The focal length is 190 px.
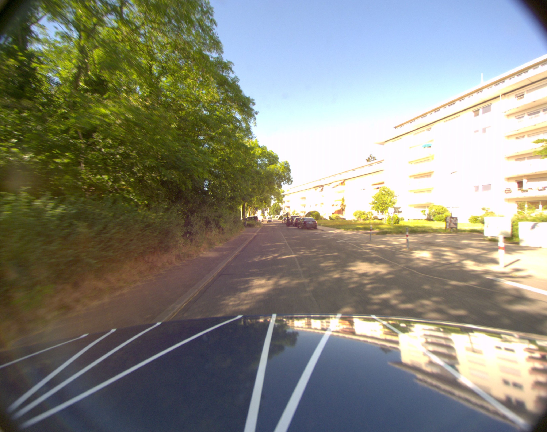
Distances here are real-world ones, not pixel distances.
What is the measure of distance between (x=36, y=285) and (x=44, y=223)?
37.2 inches

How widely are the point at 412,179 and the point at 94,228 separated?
45.1 metres

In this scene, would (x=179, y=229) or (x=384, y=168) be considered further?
(x=384, y=168)

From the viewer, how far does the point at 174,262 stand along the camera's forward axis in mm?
6511

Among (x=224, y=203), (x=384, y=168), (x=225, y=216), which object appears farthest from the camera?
(x=384, y=168)

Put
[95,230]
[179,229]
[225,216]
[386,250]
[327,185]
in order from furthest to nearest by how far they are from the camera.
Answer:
[327,185]
[225,216]
[386,250]
[179,229]
[95,230]

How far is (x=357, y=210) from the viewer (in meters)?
51.2

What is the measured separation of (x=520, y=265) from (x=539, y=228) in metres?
4.06

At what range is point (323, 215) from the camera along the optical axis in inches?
2653

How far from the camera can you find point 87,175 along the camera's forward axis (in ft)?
14.5

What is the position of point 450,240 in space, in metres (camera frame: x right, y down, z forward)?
(11.39, 1.48, 12.43)

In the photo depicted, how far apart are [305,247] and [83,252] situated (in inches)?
364

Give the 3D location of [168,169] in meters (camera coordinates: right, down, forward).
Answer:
(-2.49, -1.14, 4.52)

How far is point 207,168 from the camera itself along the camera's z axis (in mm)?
4982

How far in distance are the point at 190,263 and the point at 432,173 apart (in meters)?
41.3

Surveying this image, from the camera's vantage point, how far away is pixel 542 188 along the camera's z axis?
75.7 ft

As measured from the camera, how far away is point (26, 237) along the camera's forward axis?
109 inches

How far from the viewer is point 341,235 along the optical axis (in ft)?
60.0

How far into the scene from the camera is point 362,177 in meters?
49.5

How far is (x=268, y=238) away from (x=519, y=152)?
32976mm

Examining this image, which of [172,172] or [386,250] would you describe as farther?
[386,250]

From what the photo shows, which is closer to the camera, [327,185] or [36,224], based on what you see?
[36,224]

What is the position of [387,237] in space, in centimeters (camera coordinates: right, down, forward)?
(868, 146, 1481)
